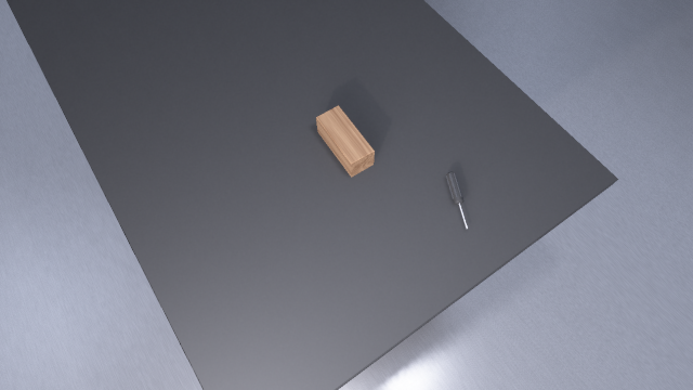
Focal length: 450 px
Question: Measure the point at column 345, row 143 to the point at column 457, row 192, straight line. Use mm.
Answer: 232

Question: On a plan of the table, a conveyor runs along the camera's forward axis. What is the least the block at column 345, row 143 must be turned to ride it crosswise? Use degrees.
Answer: 57

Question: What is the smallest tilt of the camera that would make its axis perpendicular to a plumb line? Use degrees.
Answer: 64

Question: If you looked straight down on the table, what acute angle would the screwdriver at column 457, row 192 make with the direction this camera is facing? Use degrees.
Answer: 8

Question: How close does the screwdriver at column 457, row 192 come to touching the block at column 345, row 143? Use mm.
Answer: 143

